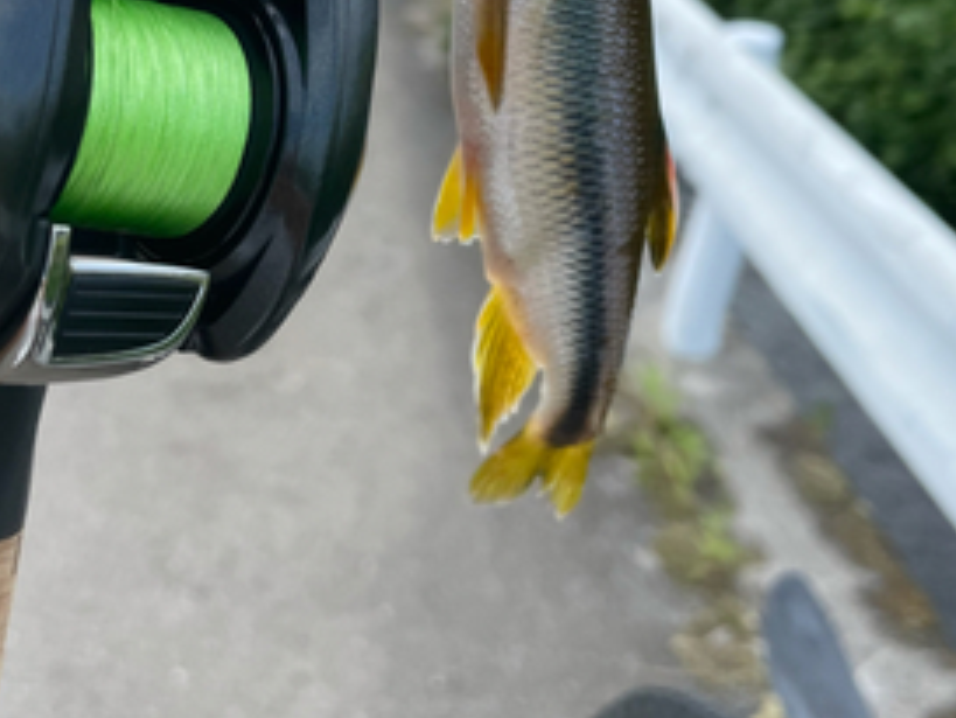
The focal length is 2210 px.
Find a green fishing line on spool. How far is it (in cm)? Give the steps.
Pixel: (159, 120)
Opposite edges: (134, 232), (180, 8)
Span in pixels = sqrt((180 - 134)**2 + (232 - 8)**2) = 229 px
True span ~ 2.9 cm
Depth = focal length * true span / span in pixels = 2210 * 2.9 / 229 = 28.0 cm
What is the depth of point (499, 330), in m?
0.321
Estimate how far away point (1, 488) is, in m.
0.301
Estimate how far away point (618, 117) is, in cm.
31.2
